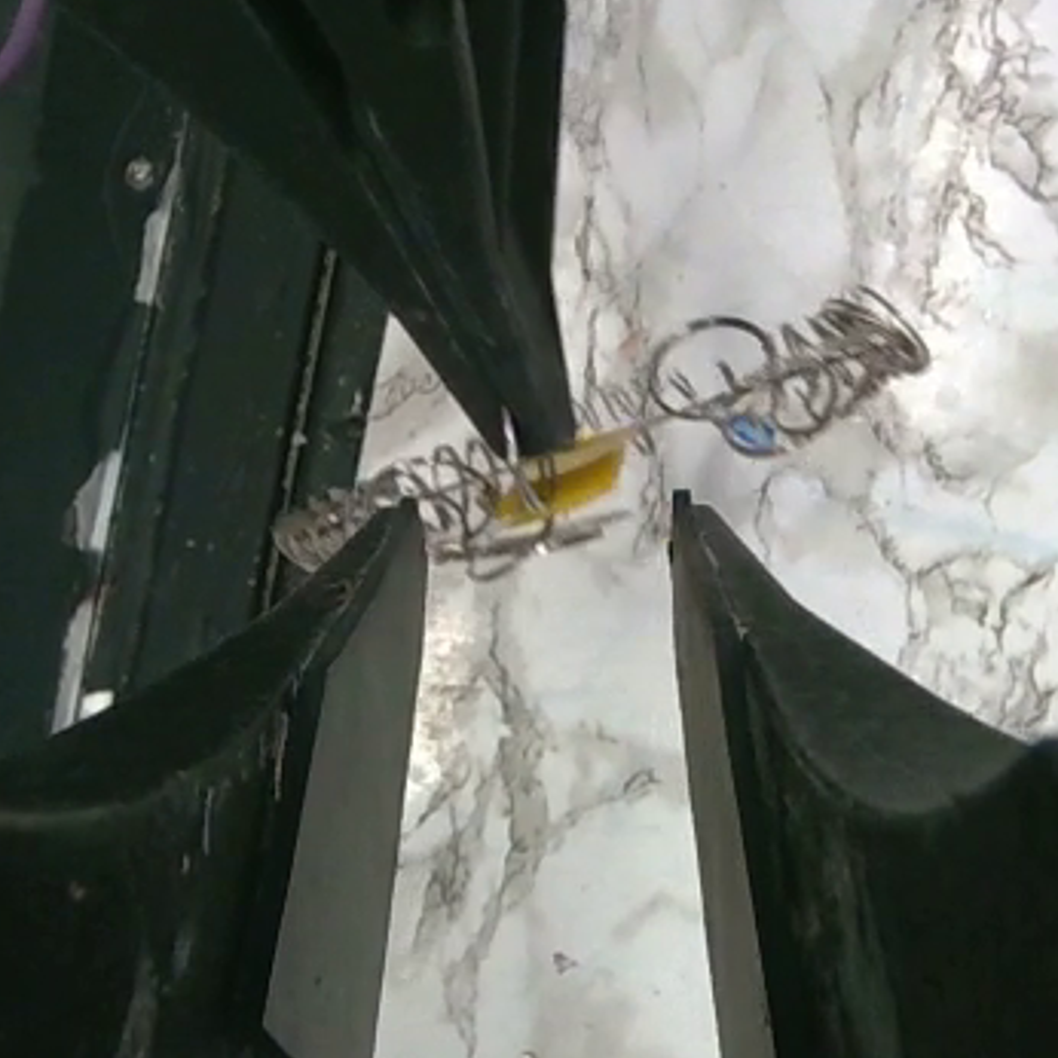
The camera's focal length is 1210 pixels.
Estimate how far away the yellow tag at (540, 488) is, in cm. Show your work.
Actual size ≈ 2.3 cm
Edge pixels: (494, 505), (621, 460)
Size in the image = √((621 − 494)² + (505 − 460)²) = 135 px
Depth = focal length × actual size ÷ size in the image = 1210 × 2.3 ÷ 135 = 20.6 cm
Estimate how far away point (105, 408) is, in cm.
45.7
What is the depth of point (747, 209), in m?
0.43
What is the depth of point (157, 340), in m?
0.46
